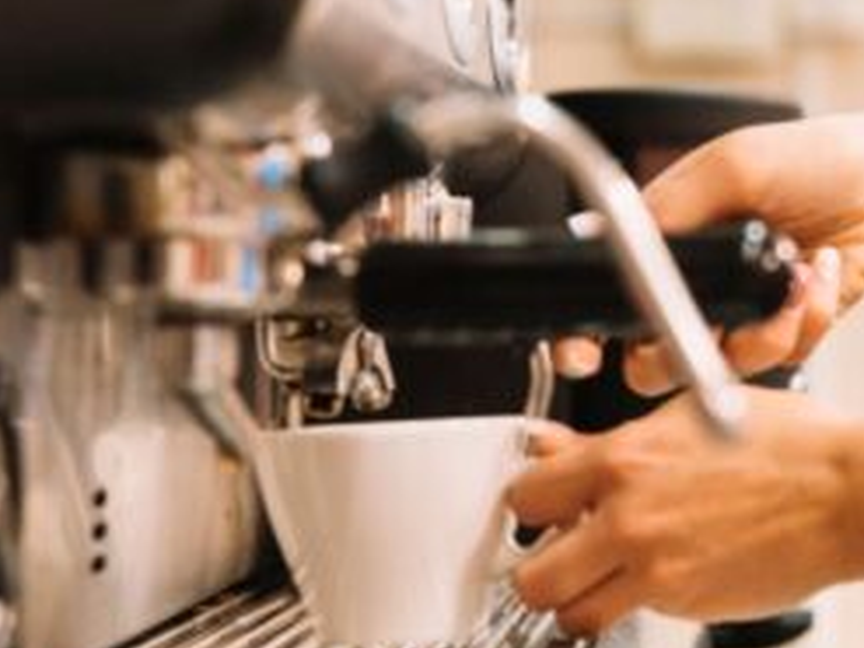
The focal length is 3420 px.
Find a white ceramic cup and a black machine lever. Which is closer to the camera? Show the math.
White ceramic cup: pixel (393, 523), depth ≈ 114.1 cm
Black machine lever: pixel (557, 285), depth ≈ 102.4 cm
Depths: 102.4 < 114.1
Closer: black machine lever
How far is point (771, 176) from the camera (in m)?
1.36
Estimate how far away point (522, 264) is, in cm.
102.5
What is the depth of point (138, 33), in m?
0.96
